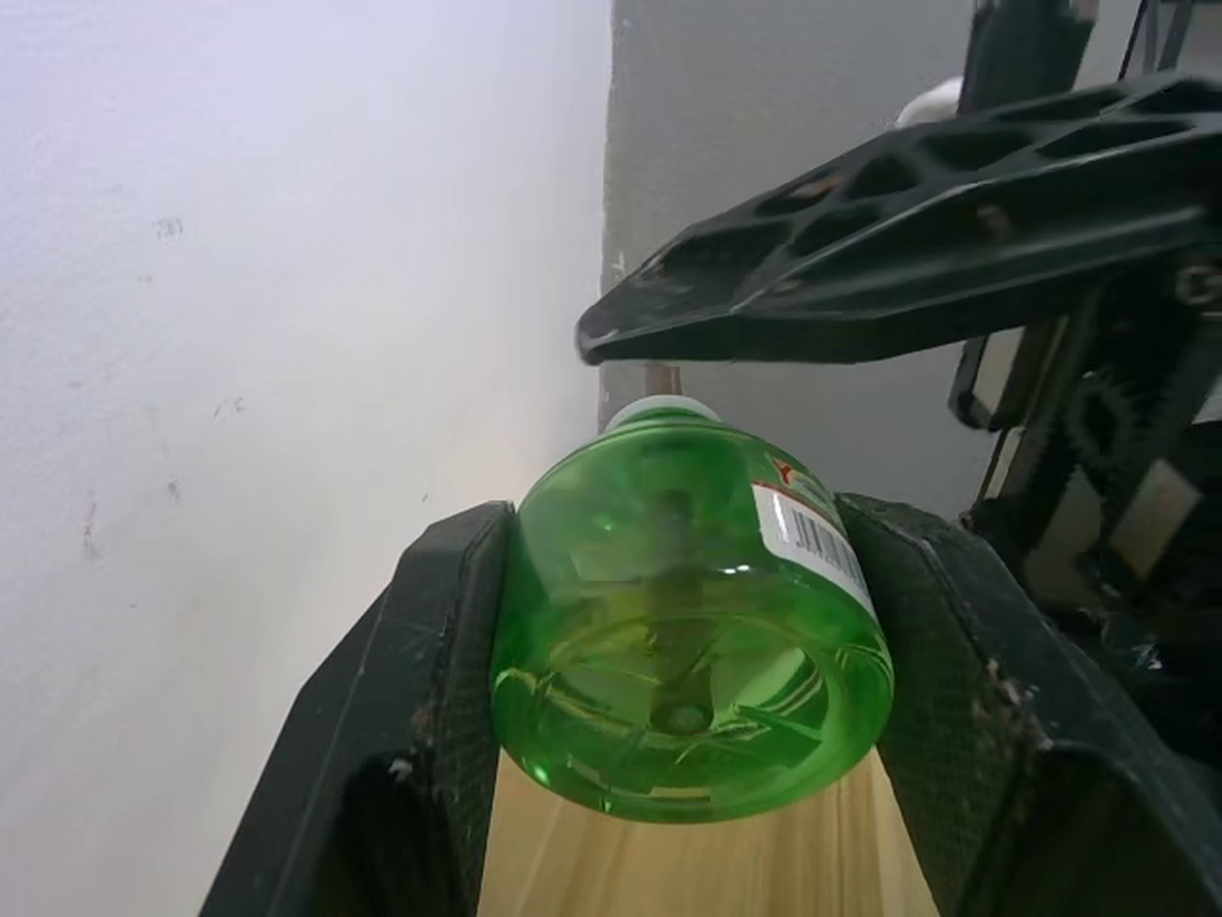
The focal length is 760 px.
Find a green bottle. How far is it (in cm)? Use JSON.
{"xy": [692, 631], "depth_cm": 7.4}
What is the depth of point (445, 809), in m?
0.061
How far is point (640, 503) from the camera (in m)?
0.082
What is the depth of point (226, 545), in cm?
24.6
